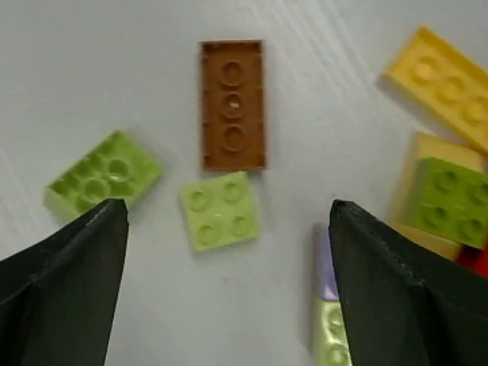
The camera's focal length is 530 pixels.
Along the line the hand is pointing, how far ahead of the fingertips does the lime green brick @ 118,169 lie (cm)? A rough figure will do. 7 cm or so.
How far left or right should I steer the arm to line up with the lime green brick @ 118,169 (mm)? Approximately 52 mm to the left.
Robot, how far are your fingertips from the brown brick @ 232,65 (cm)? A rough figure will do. Distance is 13 cm.
